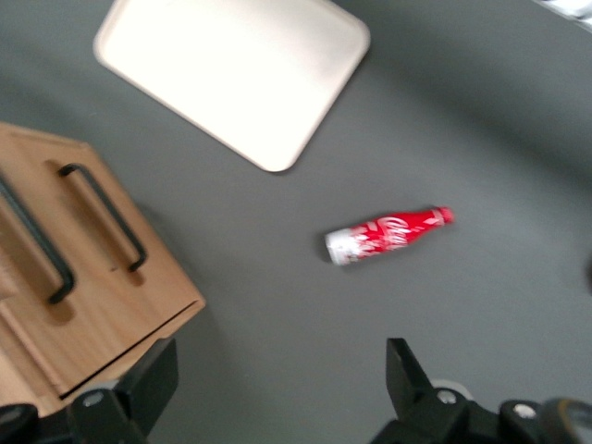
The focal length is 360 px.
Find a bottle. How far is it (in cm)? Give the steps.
Location: (391, 231)
Opposite edges: (328, 251), (453, 213)
Size in the image = √((453 − 328)² + (251 − 213)²) = 131 px
Physical size ≈ 19.9 cm
Distance from the camera = focal length × physical size ÷ size in the image = 360 × 19.9 ÷ 131 = 54.7 cm
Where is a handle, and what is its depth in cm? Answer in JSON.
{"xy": [70, 166], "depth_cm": 47.6}
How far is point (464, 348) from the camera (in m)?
0.588
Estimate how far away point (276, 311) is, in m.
0.606
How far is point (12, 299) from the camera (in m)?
0.301
